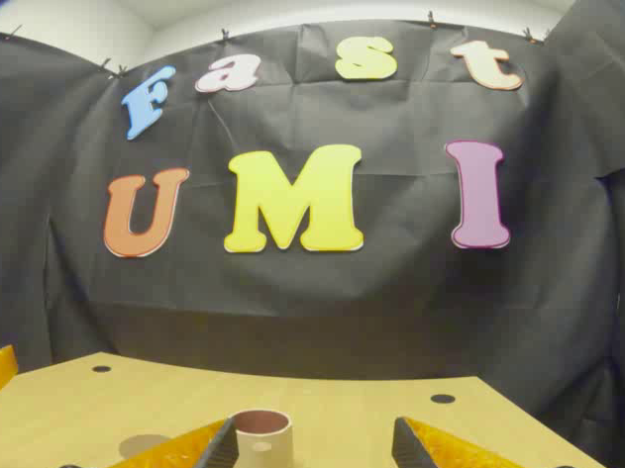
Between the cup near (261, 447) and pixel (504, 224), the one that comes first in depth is the cup near (261, 447).
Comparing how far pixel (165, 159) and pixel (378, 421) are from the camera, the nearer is pixel (378, 421).
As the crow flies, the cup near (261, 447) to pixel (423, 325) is 531 millimetres.
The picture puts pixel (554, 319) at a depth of 591 millimetres.
